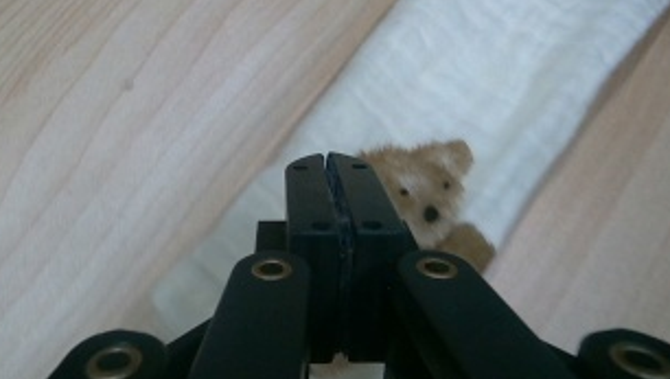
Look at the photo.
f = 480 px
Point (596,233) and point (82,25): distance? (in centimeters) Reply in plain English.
Point (596,233) and point (82,25) are 18.8 cm apart.
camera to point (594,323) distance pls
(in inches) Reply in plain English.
From the lens, point (594,323) is about 6.0 in away.
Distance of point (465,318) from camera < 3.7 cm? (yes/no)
no
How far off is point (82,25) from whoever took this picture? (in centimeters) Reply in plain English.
The estimated depth of point (82,25) from the camera is 16.1 cm.
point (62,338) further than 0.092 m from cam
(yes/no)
yes
